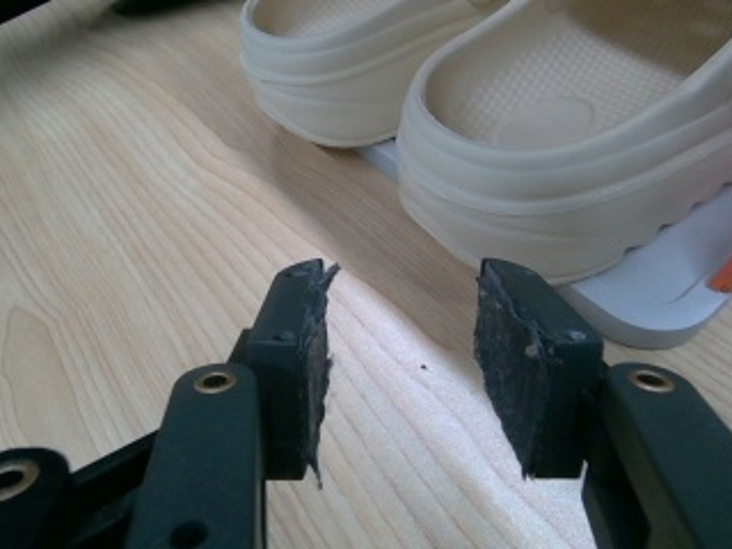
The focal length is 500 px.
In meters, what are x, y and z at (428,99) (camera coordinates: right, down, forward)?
(0.020, -0.056, 0.160)

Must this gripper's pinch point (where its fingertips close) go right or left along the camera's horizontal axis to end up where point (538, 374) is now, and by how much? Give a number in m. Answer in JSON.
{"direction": "right", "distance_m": 0.019}

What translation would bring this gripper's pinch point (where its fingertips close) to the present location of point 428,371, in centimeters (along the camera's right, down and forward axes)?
(1.4, 2.5, 5.9)

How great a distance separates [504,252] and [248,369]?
0.337ft

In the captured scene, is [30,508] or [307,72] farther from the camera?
[307,72]

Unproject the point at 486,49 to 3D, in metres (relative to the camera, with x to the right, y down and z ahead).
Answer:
(0.042, -0.079, 0.174)

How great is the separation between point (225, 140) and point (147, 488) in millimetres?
238

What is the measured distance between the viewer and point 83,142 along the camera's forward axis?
0.288 metres

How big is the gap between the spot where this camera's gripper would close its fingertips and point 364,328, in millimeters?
75

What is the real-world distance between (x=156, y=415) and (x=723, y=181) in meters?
0.216

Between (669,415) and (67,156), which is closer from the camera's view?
(669,415)

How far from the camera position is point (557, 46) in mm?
187

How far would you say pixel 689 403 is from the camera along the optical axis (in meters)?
0.066

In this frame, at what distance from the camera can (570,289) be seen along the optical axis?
169 mm

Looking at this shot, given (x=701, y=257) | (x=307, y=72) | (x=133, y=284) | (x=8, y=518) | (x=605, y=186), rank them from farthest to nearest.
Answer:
1. (x=133, y=284)
2. (x=307, y=72)
3. (x=701, y=257)
4. (x=605, y=186)
5. (x=8, y=518)

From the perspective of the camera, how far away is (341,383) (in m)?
0.174

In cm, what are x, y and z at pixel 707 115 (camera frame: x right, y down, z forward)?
(9.7, -4.5, 14.1)

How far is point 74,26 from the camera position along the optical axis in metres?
0.384

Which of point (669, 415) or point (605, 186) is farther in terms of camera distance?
point (605, 186)

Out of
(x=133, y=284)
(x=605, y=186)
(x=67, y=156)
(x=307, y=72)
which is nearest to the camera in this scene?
(x=605, y=186)

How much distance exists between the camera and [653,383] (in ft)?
0.235

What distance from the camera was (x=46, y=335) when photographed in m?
0.209

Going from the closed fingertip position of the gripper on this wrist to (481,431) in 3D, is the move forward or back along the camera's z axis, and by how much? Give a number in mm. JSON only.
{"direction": "forward", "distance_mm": 45}

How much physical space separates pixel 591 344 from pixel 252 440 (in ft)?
0.164

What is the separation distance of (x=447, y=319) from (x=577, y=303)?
45 millimetres

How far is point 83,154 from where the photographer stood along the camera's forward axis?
28.2 cm

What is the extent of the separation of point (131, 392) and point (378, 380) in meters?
0.094
